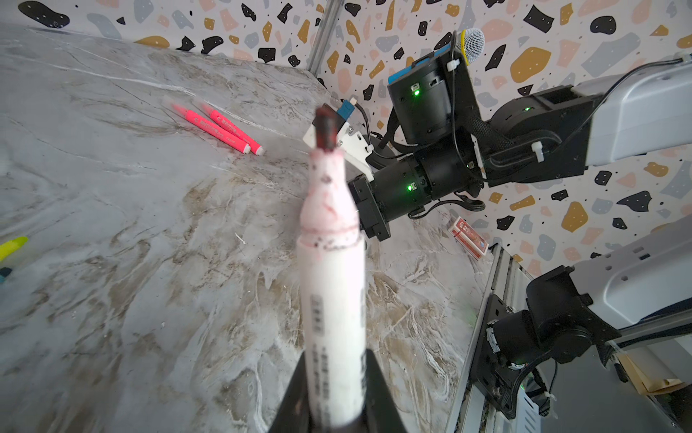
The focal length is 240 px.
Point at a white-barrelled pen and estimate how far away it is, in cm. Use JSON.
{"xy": [344, 302], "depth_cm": 5.3}
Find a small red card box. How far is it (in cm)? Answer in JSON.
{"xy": [462, 232], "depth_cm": 54.5}
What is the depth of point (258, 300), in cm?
26.1
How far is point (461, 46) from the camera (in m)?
0.412
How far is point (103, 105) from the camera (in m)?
0.311
